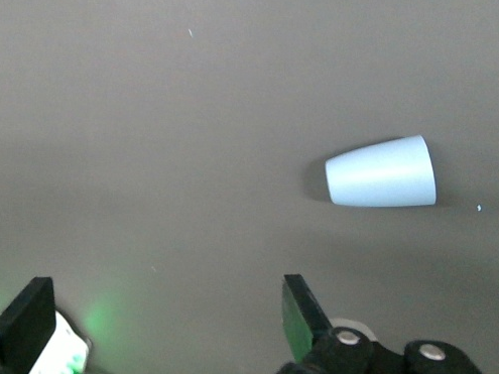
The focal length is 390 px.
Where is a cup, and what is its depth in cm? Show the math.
Position in the image: (389, 173)
Edge pixels: (375, 144), (385, 206)
Size in the image = √((385 - 375)² + (206 - 144)²) = 63 px
Real size ≈ 7.2 cm
Depth = focal length · real size / size in the image = 390 · 7.2 / 63 = 44.6 cm
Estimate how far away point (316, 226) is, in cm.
51.6
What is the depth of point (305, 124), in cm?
48.7
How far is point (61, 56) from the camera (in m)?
0.543
